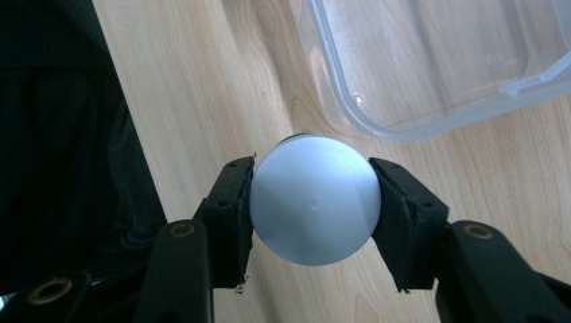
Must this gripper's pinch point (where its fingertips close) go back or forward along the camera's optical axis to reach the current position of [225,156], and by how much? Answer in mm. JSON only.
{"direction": "forward", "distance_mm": 129}

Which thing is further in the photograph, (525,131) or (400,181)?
(525,131)

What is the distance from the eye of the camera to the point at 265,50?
23.8 cm

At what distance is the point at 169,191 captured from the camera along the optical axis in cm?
24.2

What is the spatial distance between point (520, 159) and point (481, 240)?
0.782 feet

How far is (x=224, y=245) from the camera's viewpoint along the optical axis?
74 millimetres

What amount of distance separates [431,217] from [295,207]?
1.40 inches

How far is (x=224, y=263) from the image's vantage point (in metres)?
0.075

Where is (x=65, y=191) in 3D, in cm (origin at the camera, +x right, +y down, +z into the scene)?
(-22.2, 3.1, 29.3)

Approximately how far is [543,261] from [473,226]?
0.852ft

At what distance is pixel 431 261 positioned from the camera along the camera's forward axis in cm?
7.2

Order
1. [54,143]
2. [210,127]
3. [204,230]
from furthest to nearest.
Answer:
1. [54,143]
2. [210,127]
3. [204,230]

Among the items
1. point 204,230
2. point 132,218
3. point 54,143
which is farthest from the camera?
point 132,218

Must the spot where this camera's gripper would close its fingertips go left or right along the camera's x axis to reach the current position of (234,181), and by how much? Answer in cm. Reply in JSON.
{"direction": "left", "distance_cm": 2.3}

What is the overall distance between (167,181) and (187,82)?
0.271 ft

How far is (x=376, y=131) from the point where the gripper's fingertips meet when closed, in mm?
148

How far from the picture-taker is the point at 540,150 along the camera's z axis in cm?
24.3

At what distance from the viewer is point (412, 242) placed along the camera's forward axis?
7.1 centimetres

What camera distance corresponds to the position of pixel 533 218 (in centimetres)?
24.5

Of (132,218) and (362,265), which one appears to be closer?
(362,265)

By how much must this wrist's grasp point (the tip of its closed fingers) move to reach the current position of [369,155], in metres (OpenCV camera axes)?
(0.061, -0.011, 0.130)

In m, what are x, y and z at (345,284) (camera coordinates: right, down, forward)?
(0.051, 0.104, 0.245)

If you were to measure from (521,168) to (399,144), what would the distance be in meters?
0.106

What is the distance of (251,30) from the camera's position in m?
0.238

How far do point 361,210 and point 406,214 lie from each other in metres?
0.015

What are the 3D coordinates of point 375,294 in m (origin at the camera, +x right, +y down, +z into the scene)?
(0.076, 0.112, 0.246)
